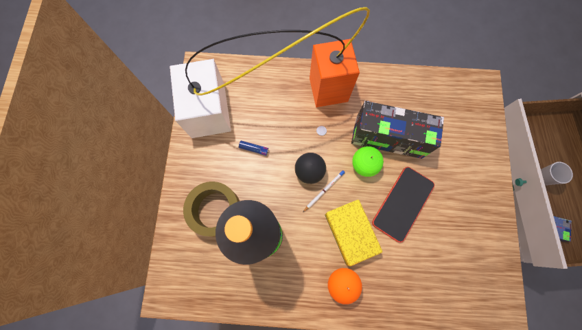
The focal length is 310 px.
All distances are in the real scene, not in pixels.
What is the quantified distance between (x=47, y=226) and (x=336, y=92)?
2.147 feet

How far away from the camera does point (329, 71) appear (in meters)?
0.606

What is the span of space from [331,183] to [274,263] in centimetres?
20.7

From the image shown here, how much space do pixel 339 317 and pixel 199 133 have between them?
1.586ft

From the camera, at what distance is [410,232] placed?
26.04 inches

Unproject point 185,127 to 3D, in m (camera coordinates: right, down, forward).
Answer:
(-0.219, -0.078, 0.649)

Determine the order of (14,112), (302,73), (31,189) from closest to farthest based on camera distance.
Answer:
(14,112) < (31,189) < (302,73)

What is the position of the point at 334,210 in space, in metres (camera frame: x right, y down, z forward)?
(0.089, 0.093, 0.639)

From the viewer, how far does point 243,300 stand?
0.628 metres

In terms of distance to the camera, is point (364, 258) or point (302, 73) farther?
point (302, 73)

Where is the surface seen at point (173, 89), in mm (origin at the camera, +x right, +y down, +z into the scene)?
(-234, -152, 625)

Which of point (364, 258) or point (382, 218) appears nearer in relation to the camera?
point (364, 258)

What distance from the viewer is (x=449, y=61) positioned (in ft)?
5.073

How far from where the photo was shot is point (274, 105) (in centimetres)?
73.3

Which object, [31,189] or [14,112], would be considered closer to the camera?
[14,112]

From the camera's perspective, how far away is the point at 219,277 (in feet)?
2.097

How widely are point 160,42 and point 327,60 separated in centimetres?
127.3

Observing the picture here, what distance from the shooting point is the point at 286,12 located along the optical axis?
161.6 centimetres

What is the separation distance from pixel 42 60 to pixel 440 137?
78.0cm

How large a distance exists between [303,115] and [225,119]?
0.181 m

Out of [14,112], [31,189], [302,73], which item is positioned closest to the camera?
[14,112]

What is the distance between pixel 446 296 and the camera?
2.068ft

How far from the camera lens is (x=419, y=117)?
0.625 m
